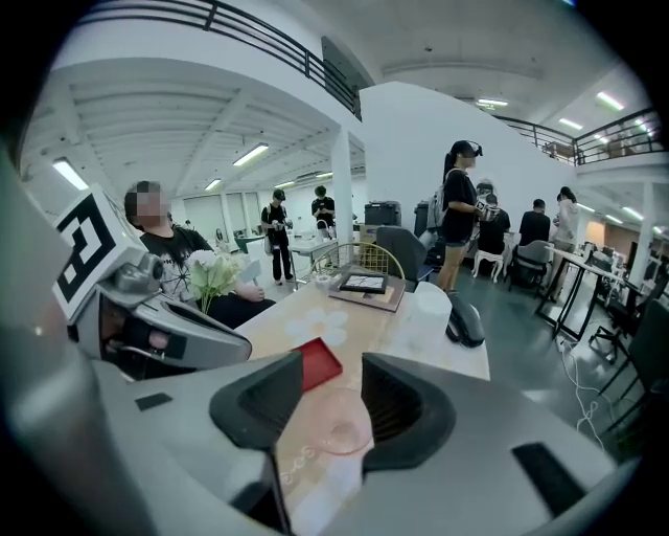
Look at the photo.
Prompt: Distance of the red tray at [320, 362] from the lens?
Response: about 1.0 ft

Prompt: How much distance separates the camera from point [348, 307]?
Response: about 1.6 ft

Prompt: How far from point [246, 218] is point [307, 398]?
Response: about 18.4 ft

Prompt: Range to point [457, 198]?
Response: about 3.3 ft

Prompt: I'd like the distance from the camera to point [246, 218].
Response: about 15.2 ft

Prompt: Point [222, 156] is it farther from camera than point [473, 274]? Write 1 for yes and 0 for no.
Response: 1

